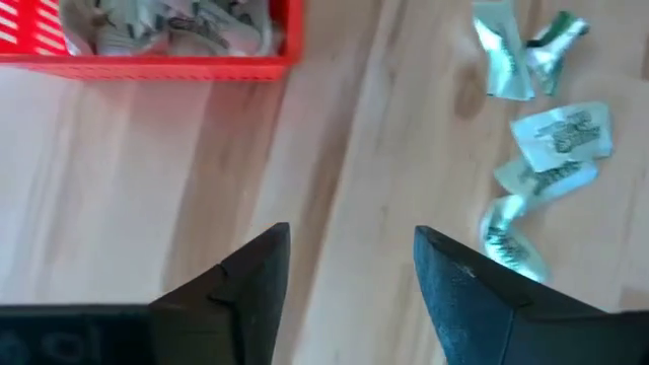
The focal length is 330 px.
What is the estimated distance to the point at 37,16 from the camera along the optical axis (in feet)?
0.60

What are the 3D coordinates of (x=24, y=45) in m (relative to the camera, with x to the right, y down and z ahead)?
(-0.166, -0.078, 0.179)

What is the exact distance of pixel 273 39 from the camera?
18.6cm

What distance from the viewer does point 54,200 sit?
196 mm

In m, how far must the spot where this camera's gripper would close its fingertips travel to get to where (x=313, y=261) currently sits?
0.09

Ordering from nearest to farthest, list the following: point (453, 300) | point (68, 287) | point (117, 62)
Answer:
point (453, 300) < point (117, 62) < point (68, 287)

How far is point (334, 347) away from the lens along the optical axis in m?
0.20

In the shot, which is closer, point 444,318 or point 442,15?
point 444,318

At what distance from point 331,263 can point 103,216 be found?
14.0cm

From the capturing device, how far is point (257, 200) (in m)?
0.20

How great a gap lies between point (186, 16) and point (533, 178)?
0.726ft

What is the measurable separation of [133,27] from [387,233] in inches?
7.50

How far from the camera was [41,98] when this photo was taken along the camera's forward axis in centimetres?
19.8

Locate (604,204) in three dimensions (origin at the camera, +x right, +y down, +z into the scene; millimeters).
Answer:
(174, 11, 203)

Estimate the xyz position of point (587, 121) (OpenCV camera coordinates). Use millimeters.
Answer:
(160, -40, 199)

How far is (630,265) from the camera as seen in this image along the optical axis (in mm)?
202

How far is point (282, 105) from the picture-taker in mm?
201

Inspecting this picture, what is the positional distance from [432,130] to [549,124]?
2.79 inches

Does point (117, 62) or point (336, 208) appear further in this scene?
point (336, 208)

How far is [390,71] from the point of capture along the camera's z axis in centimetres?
20.3

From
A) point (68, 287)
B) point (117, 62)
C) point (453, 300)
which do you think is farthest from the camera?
point (68, 287)

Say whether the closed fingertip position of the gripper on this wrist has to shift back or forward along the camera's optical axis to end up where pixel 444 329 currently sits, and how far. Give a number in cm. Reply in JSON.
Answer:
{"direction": "back", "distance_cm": 2.0}

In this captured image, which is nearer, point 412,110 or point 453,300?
point 453,300

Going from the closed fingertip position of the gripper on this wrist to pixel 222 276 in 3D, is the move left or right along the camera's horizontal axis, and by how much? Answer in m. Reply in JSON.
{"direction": "left", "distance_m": 0.033}

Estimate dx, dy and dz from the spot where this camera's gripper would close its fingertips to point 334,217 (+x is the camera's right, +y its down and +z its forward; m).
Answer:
(-0.006, 0.000, 0.090)

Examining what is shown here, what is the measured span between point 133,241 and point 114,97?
0.09 meters

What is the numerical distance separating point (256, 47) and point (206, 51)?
2.8cm
